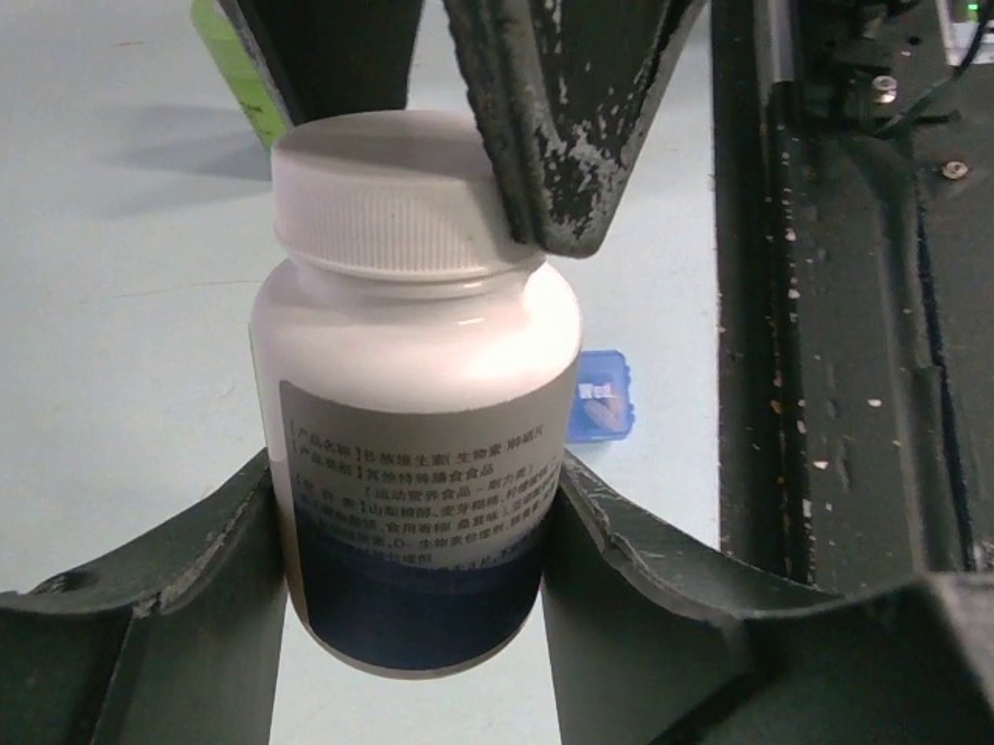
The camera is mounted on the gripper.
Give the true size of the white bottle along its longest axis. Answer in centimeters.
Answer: 9.1
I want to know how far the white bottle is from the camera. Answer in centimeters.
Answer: 8.4
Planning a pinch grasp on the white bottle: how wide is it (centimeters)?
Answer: 4.5
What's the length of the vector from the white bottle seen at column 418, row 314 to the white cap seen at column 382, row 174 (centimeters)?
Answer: 1.7
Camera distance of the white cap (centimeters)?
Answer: 7.7
